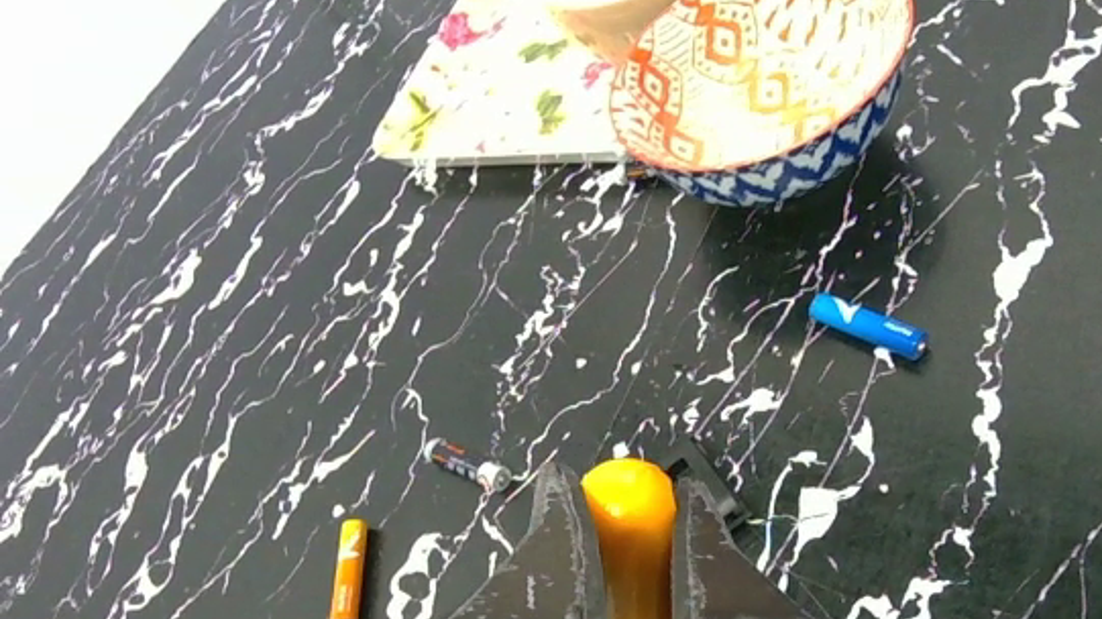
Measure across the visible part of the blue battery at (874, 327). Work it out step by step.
Real size ≈ 4.4 cm
Edge pixels: (811, 302), (926, 349)
Apparent size = √((926 - 811)² + (349 - 302)²) = 124 px
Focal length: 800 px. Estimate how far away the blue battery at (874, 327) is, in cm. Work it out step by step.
Distance from the camera = focal length × real size / apparent size = 800 × 4.4 / 124 = 28.4 cm
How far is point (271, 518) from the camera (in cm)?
36.1
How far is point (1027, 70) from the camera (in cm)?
31.4
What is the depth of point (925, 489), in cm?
25.0
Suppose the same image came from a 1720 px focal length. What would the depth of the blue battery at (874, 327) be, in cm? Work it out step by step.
Distance from the camera = focal length × real size / apparent size = 1720 × 4.4 / 124 = 61.0 cm
